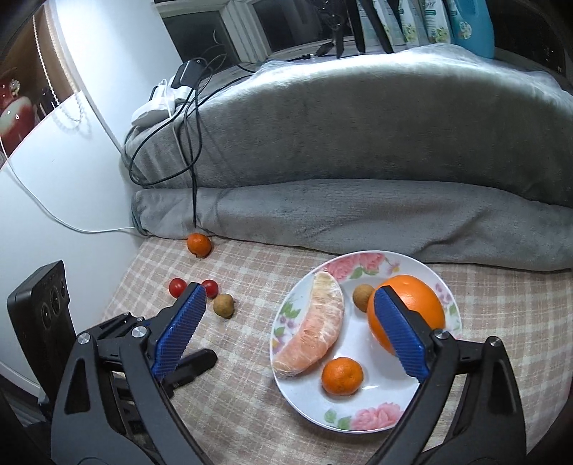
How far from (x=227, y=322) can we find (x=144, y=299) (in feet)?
0.643

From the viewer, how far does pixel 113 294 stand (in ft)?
1.195

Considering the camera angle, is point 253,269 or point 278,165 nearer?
point 278,165

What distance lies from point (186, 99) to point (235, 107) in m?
0.121

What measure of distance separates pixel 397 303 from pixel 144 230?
0.506 m

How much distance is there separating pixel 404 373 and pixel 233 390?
0.179 m

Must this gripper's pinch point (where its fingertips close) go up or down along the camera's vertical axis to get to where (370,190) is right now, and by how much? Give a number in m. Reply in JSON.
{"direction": "up", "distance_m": 0.074}

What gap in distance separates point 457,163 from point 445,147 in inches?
0.97

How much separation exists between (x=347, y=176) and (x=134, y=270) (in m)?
0.452

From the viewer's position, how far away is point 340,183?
0.242 meters

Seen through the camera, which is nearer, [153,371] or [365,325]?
[153,371]

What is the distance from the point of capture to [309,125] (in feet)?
0.699

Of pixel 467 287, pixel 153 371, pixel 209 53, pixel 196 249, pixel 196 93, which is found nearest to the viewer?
pixel 153 371

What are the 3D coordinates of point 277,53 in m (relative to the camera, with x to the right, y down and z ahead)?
(-0.048, -0.771, 0.767)

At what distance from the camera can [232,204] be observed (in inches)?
11.91

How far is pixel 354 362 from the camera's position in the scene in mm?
156

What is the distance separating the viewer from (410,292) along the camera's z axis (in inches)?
5.77

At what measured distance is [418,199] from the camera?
0.657 feet

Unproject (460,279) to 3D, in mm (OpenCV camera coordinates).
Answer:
(194, 61, 189)

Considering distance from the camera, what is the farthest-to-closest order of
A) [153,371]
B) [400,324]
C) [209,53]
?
[209,53] > [400,324] > [153,371]

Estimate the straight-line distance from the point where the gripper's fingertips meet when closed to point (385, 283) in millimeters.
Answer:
92

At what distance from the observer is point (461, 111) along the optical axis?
0.132m

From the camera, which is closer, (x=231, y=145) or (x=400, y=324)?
(x=400, y=324)

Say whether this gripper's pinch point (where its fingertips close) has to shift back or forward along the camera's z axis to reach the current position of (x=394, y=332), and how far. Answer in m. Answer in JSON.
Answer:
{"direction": "back", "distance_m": 0.047}

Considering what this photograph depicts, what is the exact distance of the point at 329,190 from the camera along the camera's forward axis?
24.6 centimetres

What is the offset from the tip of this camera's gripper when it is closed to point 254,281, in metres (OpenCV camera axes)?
(-0.047, 0.037, 0.154)

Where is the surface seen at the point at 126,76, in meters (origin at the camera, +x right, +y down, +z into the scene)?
(-0.395, -0.364, 0.332)
